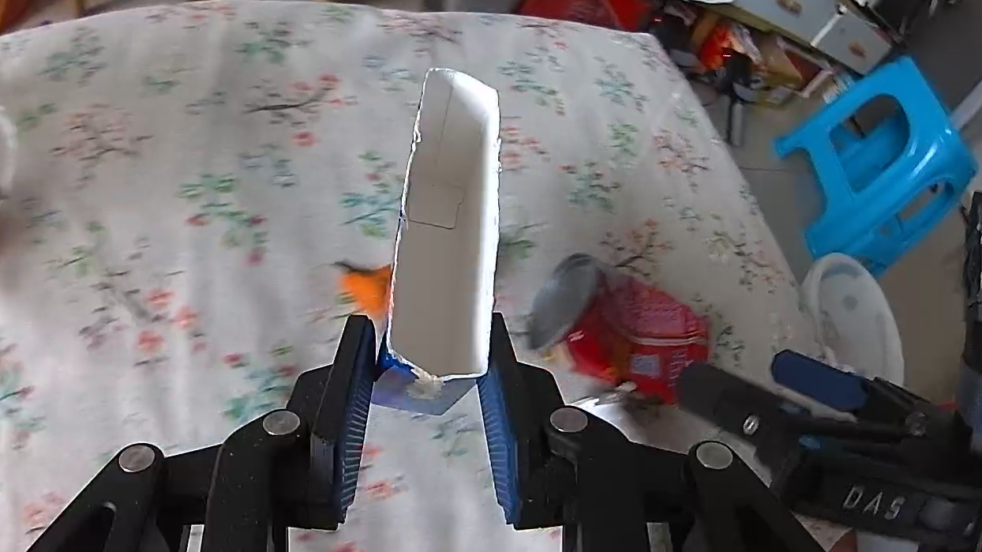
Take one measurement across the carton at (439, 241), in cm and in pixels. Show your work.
Physical span ≈ 2.6 cm
Endpoints: (397, 235), (496, 250)
Apparent span = sqrt((496 - 397)^2 + (250 - 235)^2) = 100 px
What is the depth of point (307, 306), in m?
0.218
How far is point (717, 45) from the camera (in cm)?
103.0
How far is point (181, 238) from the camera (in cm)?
21.3
